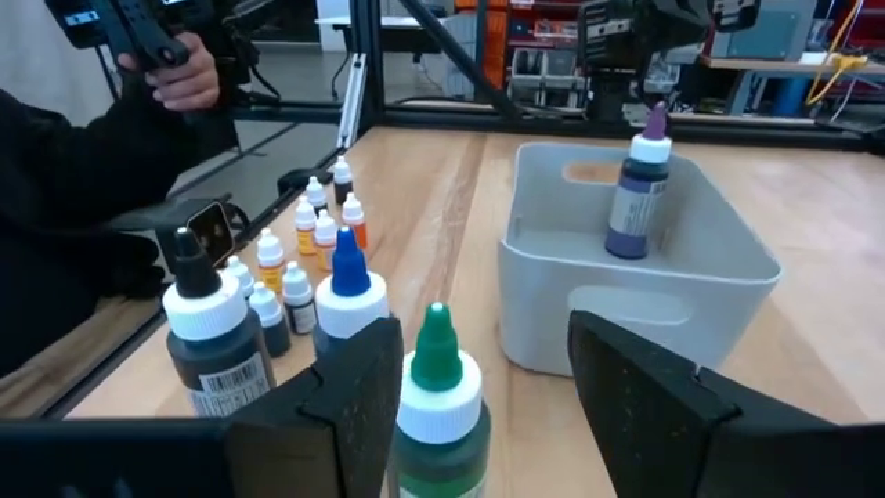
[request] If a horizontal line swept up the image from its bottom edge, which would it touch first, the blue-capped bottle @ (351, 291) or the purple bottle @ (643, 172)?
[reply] the blue-capped bottle
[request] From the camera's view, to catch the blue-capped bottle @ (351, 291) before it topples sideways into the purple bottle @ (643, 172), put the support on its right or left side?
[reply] right
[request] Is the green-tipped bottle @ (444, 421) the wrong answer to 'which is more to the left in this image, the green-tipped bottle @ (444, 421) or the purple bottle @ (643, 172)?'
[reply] no
